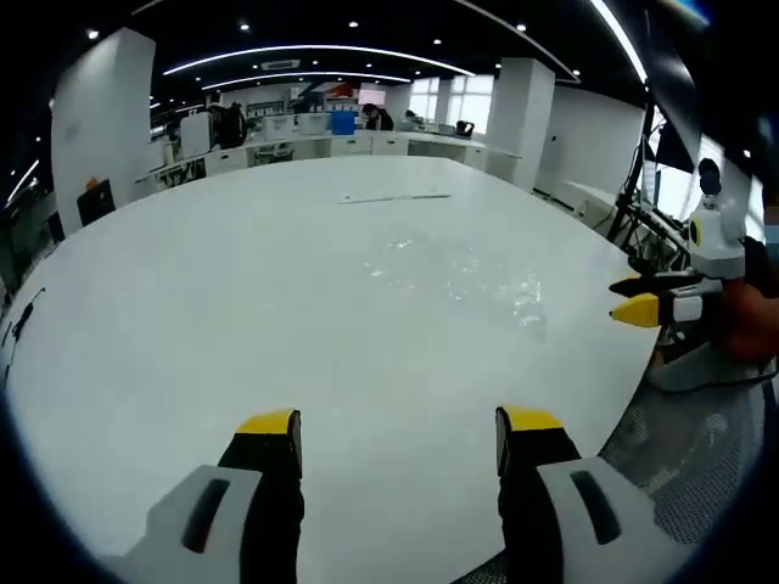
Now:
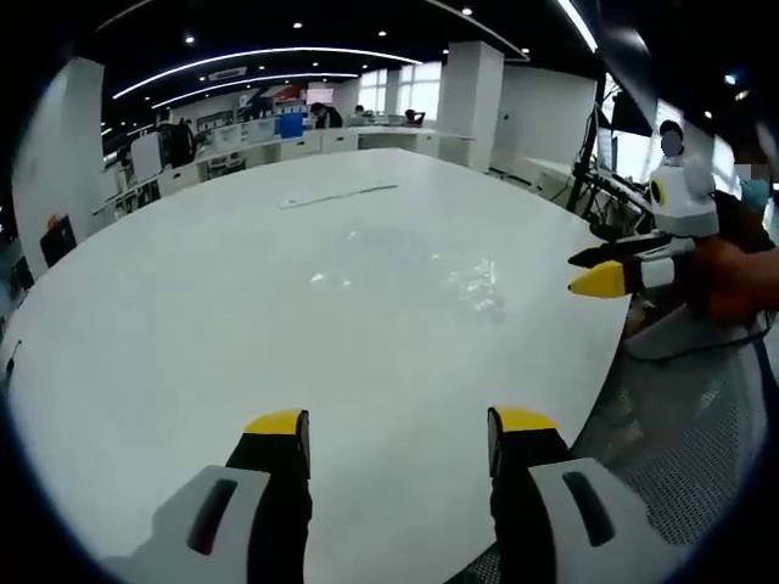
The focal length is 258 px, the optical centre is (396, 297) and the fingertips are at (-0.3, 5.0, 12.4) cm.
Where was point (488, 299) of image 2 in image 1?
[532, 316]
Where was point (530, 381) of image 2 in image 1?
[560, 396]
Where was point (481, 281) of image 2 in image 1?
[526, 298]
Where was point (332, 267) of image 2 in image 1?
[379, 267]
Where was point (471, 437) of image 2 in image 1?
[487, 443]
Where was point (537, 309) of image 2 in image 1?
[574, 331]
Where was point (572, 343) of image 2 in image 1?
[603, 366]
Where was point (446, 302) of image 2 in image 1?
[491, 313]
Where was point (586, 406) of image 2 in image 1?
[607, 429]
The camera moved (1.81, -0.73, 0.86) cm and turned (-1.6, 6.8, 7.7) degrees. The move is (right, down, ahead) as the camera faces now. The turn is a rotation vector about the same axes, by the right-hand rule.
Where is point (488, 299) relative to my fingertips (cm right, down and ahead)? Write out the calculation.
Same point in image 1: (532, 316)
Lens distortion: small
Corrected for the turn = (532, 316) rotated by (1.6, -6.8, -7.7) degrees = (496, 293)
Shift in x = 496 - 488 = 8 px, too small to triangulate
Estimated depth ≈ 30.1 cm
Right of the camera ≈ 11.2 cm
Down from the camera ≈ 0.3 cm
From the fingertips = (right, down, depth) - fingertips = (11.2, 0.3, 30.1) - (-0.3, 5.0, 12.4) = (11.5, -4.7, 17.7) cm
Would the fingertips close on that exact spot? no
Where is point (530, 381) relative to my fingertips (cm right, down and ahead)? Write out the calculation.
Same point in image 1: (560, 396)
Lens distortion: too large to triangulate
Estimated depth ≈ 21.0 cm
Right of the camera ≈ 12.6 cm
Down from the camera ≈ 8.0 cm
From the fingertips = (right, down, depth) - fingertips = (12.6, 8.0, 21.0) - (-0.3, 5.0, 12.4) = (12.9, 3.0, 8.6) cm
Would the fingertips close on that exact spot? no
